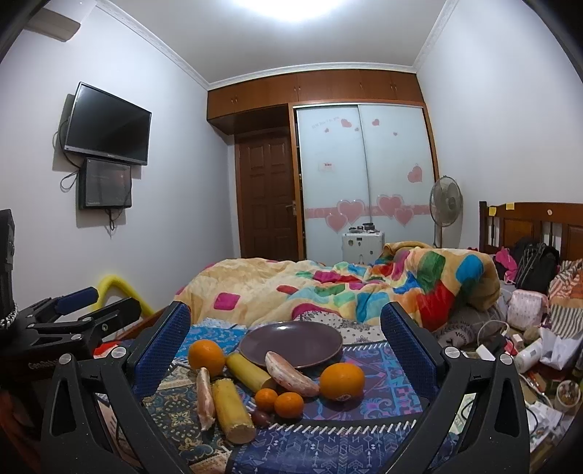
what is distance of the point at (157, 214) to the camera
A rough figure will do. 1.6m
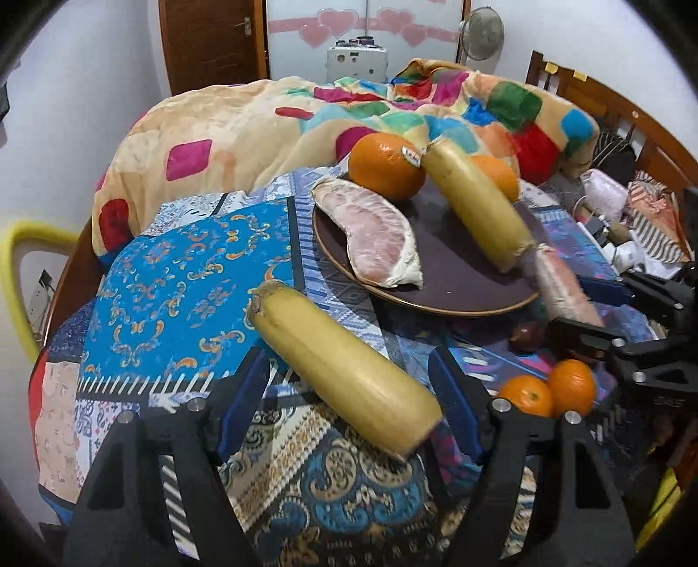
what is distance of the point at (380, 81) to the camera
A rough figure will do. 1.3m
